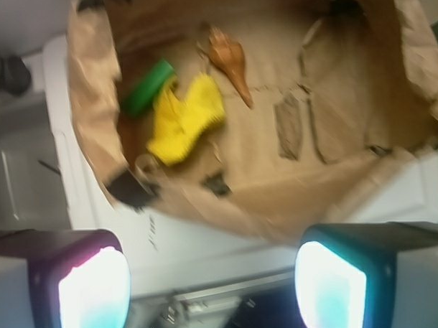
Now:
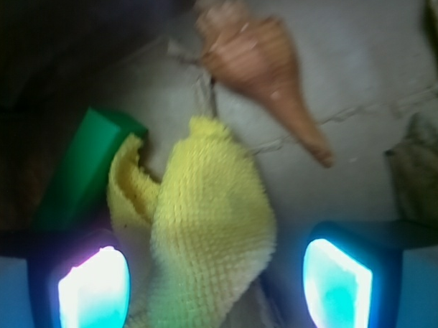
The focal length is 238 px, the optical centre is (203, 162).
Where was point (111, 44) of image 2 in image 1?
[168, 36]
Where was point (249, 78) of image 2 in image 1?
[225, 63]
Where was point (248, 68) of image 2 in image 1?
[225, 59]
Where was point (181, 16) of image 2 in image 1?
[202, 32]
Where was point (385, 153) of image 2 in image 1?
[274, 106]
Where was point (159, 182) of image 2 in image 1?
[177, 100]
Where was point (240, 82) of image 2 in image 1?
[221, 63]
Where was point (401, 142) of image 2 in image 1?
[281, 103]
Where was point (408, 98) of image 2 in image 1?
[287, 86]
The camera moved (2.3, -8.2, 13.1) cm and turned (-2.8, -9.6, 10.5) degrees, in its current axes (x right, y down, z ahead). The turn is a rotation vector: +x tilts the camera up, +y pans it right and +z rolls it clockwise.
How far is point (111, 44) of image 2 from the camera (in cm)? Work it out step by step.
In image 1: (168, 36)
Lens distortion: too large to triangulate
Estimated depth: about 10.7 cm
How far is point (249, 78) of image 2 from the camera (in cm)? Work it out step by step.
In image 1: (225, 63)
Lens distortion: small
Corrected for the turn = (225, 63) rotated by (2.8, 9.6, -10.5) degrees = (246, 40)
Shift in y = 40 - 78 = -38 px
Pixels from centre = 40 - 162 = -122 px
Depth = (focal length * move down - pixels from centre * move ahead) / shift = (238 * (-8.2) - (-122) * 13.1) / (-38) = (-1951.6 - (-1598.2)) / (-38) = -353.4 / (-38) = 9.3 cm
